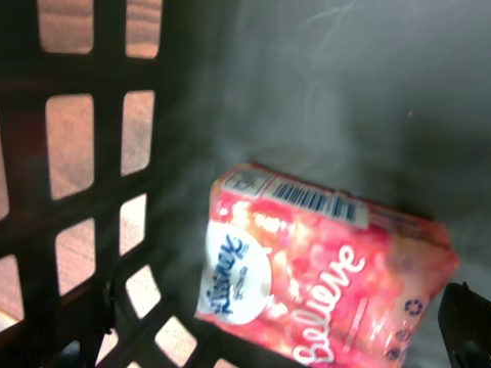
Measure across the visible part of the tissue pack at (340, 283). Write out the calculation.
Physical size ≈ 6.8 cm
Endpoints: (205, 239), (424, 310)
Apparent size = √((424 - 205)² + (310 - 239)²) = 230 px
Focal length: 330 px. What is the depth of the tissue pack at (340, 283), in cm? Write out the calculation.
Distance = focal length × physical size / apparent size = 330 × 6.8 / 230 = 9.8 cm
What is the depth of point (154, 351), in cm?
12.2
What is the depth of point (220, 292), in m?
0.107
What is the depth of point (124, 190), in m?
0.107
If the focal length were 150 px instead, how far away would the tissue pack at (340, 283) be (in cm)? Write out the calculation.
Distance = focal length × physical size / apparent size = 150 × 6.8 / 230 = 4.4 cm
